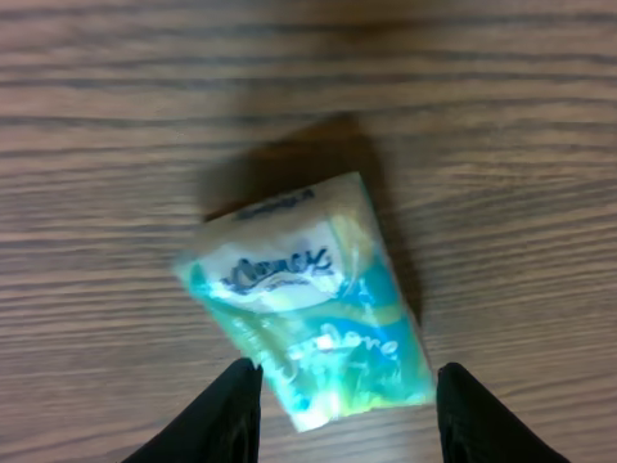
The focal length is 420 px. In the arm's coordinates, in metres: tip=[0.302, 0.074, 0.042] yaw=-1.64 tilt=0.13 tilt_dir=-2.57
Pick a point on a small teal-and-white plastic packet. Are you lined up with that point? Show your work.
Small teal-and-white plastic packet: pixel (314, 302)
Going straight down, the gripper lands at: (353, 317)
Gap right in the picture ~ -0.010 m
Gap up in the picture ~ 0.006 m
Picture right, in the arm's axes = (cos(yaw), sin(yaw)) = (cos(-1.64), sin(-1.64)) = (-0.069, -0.998)
Picture up, in the arm's axes = (-sin(yaw), cos(yaw)) = (0.998, -0.069)
Move = gap right * picture right + gap up * picture up = -0.010 * (-0.069, -0.998) + 0.006 * (0.998, -0.069) = (0.007, 0.010) m
Goal = tip + move = (0.302, 0.074) + (0.007, 0.010) = (0.309, 0.084) m
Length of the move = sqrt(0.007**2 + 0.010**2) = 0.012 m
Lined up (within 0.02 m)? 0.012 < 0.02, so yes
